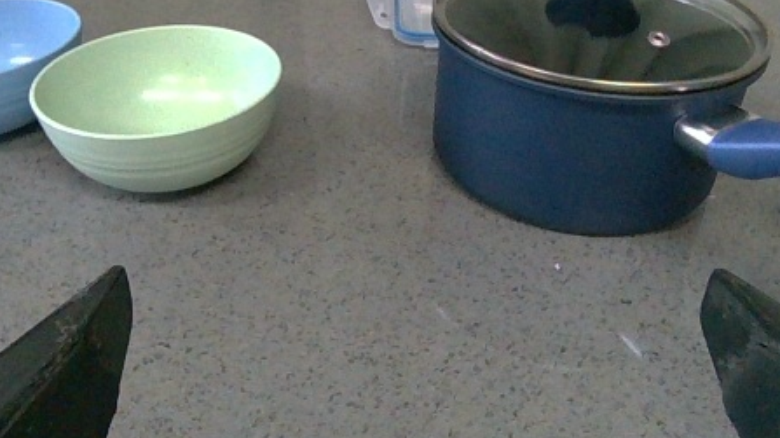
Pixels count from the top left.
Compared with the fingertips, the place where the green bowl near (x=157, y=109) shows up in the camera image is higher.
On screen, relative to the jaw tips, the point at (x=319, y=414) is lower.
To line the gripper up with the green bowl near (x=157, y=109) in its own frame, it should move 5.1 in left and 5.5 in down.
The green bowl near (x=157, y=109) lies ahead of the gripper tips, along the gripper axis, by 12.4 in.
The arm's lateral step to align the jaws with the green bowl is 5.1 in left.
